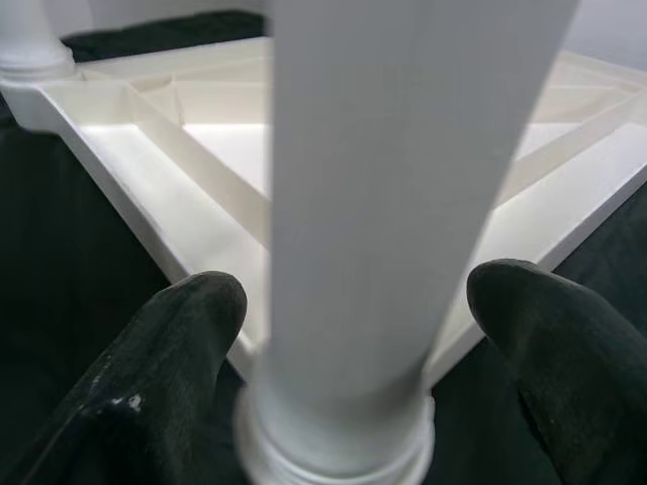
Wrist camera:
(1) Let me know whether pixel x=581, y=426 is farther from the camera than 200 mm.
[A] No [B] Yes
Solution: A
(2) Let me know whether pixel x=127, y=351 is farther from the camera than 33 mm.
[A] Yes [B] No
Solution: A
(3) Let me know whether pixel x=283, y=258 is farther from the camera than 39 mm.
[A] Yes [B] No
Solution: A
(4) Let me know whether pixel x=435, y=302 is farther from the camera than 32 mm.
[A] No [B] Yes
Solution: B
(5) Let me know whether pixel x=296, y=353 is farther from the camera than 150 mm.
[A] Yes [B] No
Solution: B
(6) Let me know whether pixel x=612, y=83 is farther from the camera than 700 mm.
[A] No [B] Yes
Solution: A
